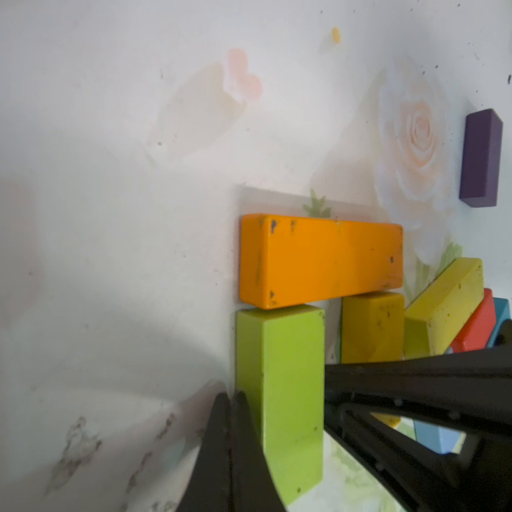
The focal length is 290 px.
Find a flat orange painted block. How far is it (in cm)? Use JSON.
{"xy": [320, 260], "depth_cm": 10.3}
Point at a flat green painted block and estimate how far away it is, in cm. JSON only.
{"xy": [280, 399], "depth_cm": 9.2}
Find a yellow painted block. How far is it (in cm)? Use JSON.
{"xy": [370, 327], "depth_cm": 12.2}
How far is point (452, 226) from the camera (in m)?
0.204
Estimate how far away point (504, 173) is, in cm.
27.2
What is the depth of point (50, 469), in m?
0.069
